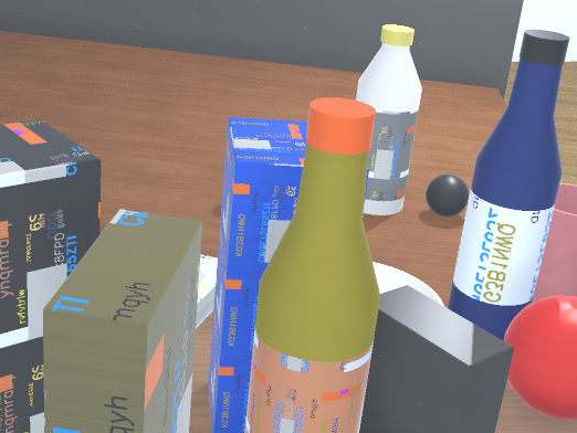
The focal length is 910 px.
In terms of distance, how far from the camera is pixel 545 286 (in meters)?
0.747

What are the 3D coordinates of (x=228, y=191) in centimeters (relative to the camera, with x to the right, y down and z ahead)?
(-3.3, -1.4, 50.7)

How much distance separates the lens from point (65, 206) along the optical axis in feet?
1.352

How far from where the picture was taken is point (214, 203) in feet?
2.913

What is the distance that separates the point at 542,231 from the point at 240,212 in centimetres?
26.5

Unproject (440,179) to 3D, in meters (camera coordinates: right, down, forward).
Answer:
(0.149, -0.036, 0.898)

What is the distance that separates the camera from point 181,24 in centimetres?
140.0

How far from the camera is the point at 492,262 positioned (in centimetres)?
65.2

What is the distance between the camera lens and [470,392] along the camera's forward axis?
49.9 cm

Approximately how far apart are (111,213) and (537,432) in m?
0.435

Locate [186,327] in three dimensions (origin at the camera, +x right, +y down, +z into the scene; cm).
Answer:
(-4.4, 4.8, 39.4)

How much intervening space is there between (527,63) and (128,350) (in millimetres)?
393

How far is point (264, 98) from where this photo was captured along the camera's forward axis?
4.031ft

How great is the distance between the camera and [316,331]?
42.5cm

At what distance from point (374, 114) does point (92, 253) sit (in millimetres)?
139

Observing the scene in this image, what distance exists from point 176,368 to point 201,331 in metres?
0.283

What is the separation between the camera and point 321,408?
44.3 centimetres

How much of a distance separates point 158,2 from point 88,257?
1096mm
